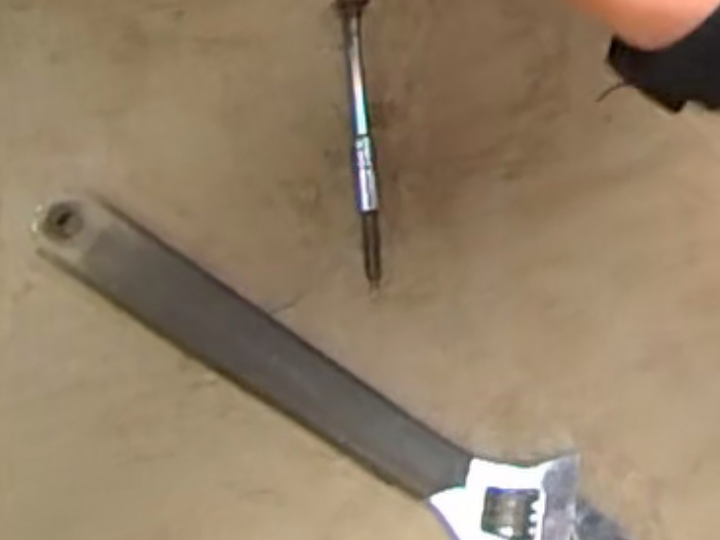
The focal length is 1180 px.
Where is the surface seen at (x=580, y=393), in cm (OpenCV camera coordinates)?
(9.4, 5.3, 52.0)

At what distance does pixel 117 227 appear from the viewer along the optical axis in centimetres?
51.1

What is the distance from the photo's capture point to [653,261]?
534 mm

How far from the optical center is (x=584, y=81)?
539mm

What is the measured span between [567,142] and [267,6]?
0.151 m

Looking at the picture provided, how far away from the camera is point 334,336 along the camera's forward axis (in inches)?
20.11

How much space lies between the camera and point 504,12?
0.552m

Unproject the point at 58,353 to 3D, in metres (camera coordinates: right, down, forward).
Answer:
(-0.131, 0.036, 0.505)

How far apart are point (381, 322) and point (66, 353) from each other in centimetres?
13.7

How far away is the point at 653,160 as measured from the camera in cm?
54.0

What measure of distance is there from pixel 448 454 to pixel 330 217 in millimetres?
115

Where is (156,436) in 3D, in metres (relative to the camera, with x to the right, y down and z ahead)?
(-0.087, 0.072, 0.505)

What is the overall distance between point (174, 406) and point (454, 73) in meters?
0.198

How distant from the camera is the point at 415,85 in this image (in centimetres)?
54.5

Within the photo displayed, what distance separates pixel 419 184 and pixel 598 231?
8.2cm

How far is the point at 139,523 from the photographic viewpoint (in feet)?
1.625

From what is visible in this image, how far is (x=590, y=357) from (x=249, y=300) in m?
0.150

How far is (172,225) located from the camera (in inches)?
20.64
